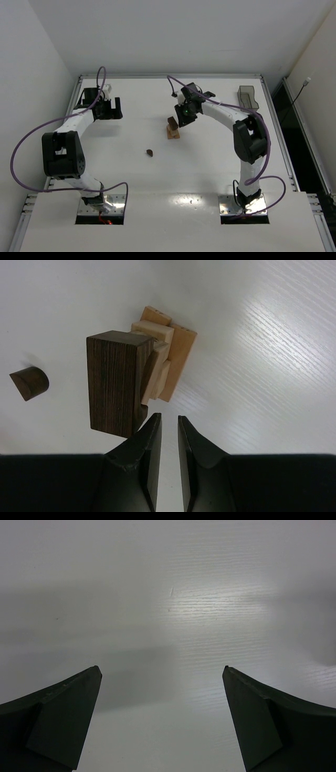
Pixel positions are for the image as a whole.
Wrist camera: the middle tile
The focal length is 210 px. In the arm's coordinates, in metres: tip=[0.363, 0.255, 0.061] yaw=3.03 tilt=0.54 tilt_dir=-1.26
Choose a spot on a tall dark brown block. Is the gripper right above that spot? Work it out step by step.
Tall dark brown block: pixel (116, 383)
Going straight down, the gripper lands at: (185, 384)
Error right in the picture ≈ -0.023 m
Error up in the picture ≈ 0.034 m
Picture right, in the arm's axes = (cos(yaw), sin(yaw)) = (cos(3.03), sin(3.03)) = (-0.994, 0.111)
Picture up, in the arm's axes = (-sin(yaw), cos(yaw)) = (-0.111, -0.994)
Move = error right · picture right + error up · picture up = -0.023 · (-0.994, 0.111) + 0.034 · (-0.111, -0.994) = (0.019, -0.036) m
New position = tip + move = (0.363, 0.255) + (0.019, -0.036) = (0.382, 0.219) m
Distance to move = √(0.019² + (-0.036)²) = 0.041 m
Lined up (within 0.02 m)? 0.041 ≥ 0.02, so no
